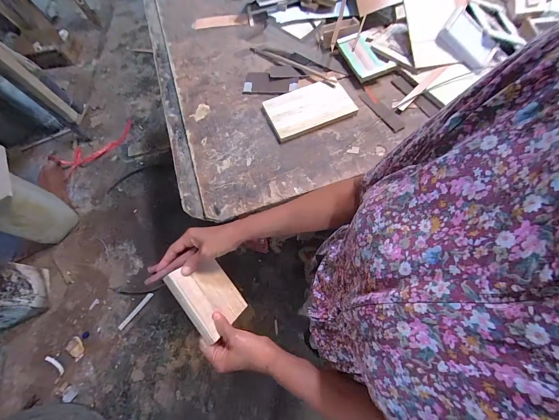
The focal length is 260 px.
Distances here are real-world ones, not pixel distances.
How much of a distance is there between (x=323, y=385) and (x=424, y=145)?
0.32m

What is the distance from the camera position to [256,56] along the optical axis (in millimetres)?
831

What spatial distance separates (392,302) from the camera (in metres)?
0.22

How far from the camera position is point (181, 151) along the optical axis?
2.383ft

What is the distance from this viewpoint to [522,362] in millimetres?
150

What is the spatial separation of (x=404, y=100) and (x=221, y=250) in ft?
2.13

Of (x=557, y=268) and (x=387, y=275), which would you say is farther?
(x=387, y=275)

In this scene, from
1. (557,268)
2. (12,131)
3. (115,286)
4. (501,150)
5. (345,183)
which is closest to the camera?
(557,268)

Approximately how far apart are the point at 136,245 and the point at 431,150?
1525mm

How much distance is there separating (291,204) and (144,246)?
129.6cm

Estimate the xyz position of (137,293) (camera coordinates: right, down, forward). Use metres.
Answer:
(-0.727, 0.429, 1.316)

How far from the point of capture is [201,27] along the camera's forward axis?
0.91 meters

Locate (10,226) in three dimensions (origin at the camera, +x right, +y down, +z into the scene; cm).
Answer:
(-129.2, 7.7, 123.2)

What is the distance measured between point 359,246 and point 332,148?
0.46 metres

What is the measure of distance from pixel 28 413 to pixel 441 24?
201.8 cm

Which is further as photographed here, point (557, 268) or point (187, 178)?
point (187, 178)

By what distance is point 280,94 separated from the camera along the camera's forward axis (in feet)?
2.49

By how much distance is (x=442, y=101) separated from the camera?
0.72 meters

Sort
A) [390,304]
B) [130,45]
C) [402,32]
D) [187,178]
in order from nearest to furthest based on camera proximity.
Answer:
1. [390,304]
2. [187,178]
3. [402,32]
4. [130,45]

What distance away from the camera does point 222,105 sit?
76.3 cm

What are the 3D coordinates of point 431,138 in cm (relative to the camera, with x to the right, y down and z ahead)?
(14.4, -6.8, 24.3)

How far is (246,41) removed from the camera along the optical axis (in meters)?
0.86

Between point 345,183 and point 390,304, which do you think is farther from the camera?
point 345,183
